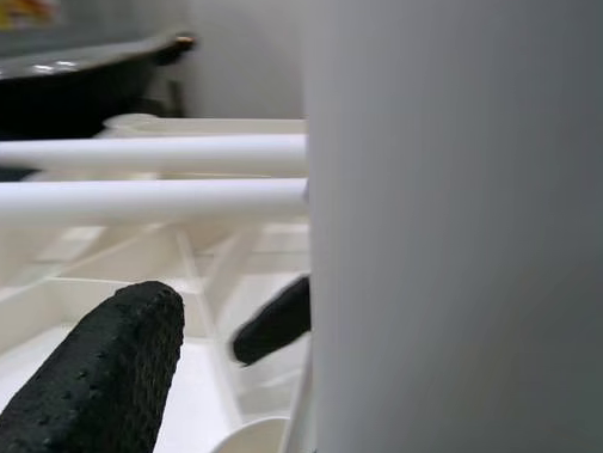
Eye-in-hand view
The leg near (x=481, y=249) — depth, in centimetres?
Approximately 5.3 centimetres.
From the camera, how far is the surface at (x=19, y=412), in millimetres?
Approximately 60 millimetres.
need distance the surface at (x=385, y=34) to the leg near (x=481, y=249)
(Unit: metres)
Approximately 0.025 metres.
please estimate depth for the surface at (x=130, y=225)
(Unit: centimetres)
Approximately 32.7 centimetres.
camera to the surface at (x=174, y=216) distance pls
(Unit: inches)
Approximately 12.8 inches.
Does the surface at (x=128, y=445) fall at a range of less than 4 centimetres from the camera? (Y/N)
N.
